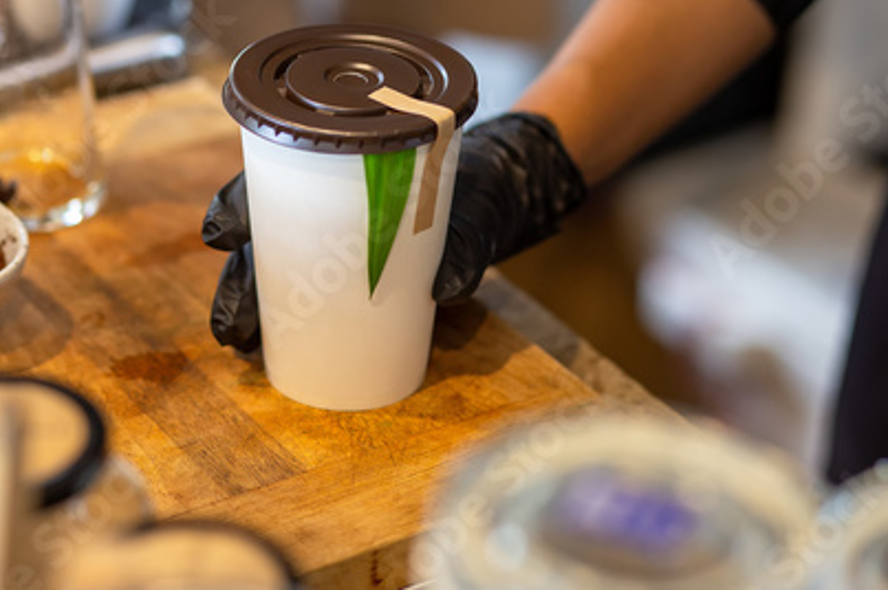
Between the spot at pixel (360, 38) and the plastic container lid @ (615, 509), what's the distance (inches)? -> My estimate is 11.5 in.
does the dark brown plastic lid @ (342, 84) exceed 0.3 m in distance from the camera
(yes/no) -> Yes
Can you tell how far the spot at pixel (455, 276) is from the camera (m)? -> Looks like 0.788 m.
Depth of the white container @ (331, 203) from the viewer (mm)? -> Around 737 mm.
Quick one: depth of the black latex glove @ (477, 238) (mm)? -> Estimated at 812 mm.
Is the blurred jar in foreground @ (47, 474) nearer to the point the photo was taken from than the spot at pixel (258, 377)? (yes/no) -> Yes
